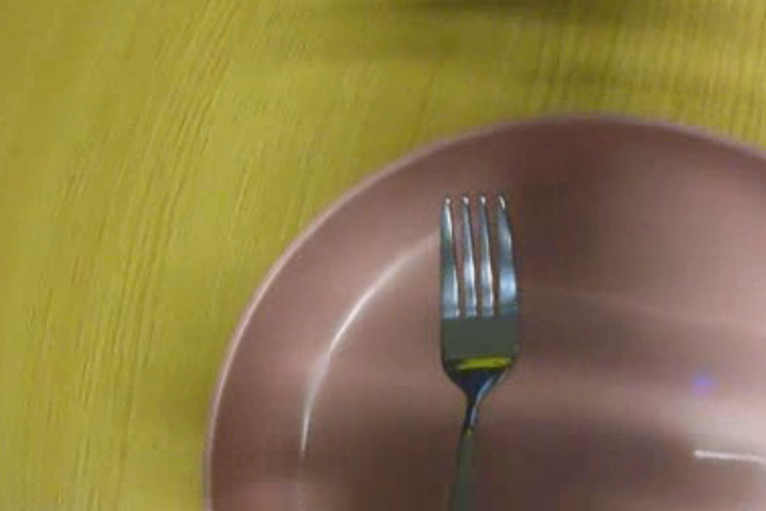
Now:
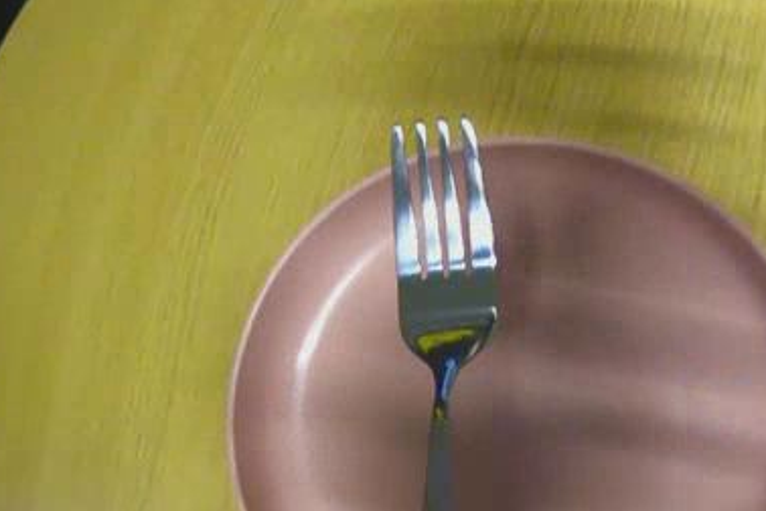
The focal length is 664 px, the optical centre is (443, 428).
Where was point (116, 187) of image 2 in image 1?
[54, 180]
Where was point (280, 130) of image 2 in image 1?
[255, 104]
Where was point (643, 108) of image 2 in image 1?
[727, 80]
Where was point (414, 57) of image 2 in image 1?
[425, 17]
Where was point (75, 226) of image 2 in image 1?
[8, 228]
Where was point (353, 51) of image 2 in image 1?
[348, 6]
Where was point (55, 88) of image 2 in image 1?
out of view
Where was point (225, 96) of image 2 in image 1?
[186, 65]
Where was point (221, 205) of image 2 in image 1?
[181, 199]
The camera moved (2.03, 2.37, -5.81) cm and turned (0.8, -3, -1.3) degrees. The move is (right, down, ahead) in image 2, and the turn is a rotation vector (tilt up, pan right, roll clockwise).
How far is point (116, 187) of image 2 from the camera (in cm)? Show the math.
Same point in image 1: (54, 180)
Lens distortion: too large to triangulate
Estimated depth ≈ 30.8 cm
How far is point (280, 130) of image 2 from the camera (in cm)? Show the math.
Same point in image 1: (255, 104)
Lens distortion: too large to triangulate
Estimated depth ≈ 26.9 cm
